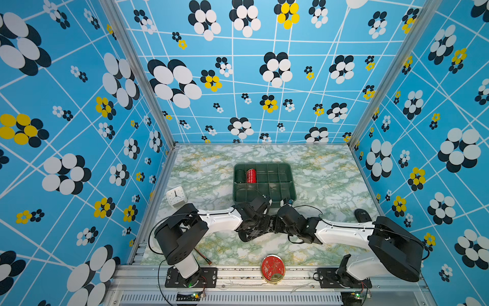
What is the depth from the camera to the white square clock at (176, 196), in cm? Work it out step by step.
Edges: (167, 200), (185, 193)
Actual span ≈ 9.7 cm
Span in pixels = √((185 - 167)² + (200 - 193)²) = 19 px
Focal length ≈ 190 px
Depth = focal length × actual span / span in pixels = 190 × 9.7 / 19 = 97.0 cm
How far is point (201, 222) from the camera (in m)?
0.47
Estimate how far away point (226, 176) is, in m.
1.07
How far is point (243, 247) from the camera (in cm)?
82.9
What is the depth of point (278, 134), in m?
1.21
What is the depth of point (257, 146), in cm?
121.2
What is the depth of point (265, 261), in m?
0.76
